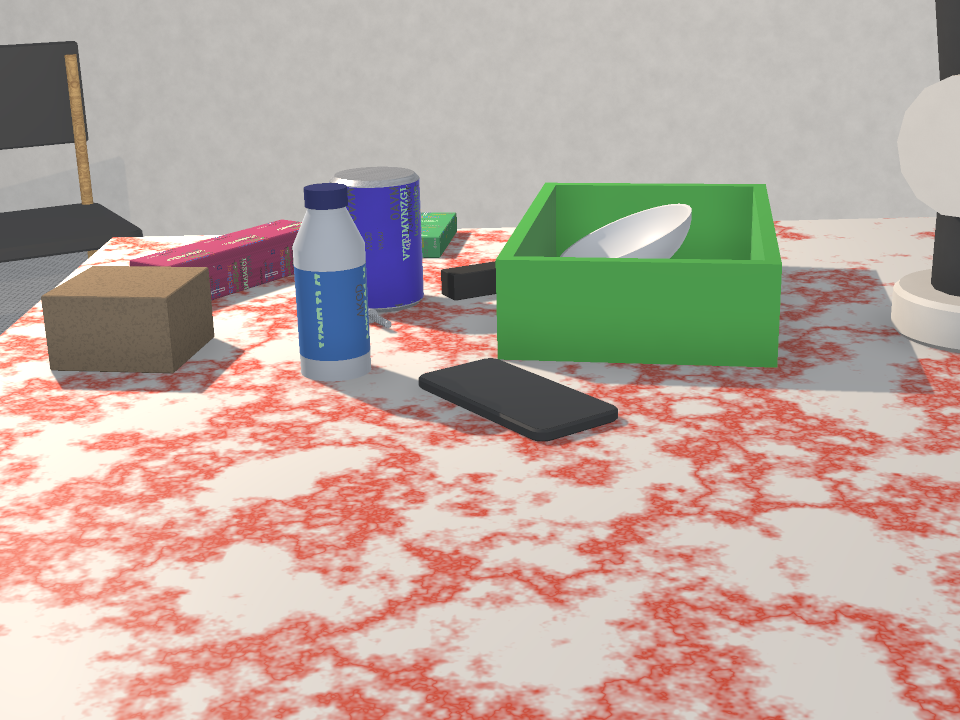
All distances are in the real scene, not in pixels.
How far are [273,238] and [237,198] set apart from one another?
11.497 feet

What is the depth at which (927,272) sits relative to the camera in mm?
1041

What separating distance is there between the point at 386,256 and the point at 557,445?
12.93 inches

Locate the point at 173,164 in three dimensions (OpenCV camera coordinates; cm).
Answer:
(-107.1, -68.3, 463.2)

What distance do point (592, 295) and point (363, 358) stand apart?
169 millimetres

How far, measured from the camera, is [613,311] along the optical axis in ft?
3.098

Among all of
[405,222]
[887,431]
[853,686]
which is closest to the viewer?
[853,686]

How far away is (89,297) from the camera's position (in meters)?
0.947

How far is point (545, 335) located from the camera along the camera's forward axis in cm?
95.8

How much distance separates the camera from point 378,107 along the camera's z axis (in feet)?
14.351

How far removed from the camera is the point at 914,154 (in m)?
0.955

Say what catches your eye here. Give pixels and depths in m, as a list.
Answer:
- box (128,319): 0.948 m
- bottle (331,288): 0.911 m

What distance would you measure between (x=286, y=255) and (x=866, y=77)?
3.134 m

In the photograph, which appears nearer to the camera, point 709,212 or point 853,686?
point 853,686

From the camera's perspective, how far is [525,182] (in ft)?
14.181

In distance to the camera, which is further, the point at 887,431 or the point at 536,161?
the point at 536,161

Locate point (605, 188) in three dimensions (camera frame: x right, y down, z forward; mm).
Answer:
(114, -156, 1209)

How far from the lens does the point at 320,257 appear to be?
0.904 metres
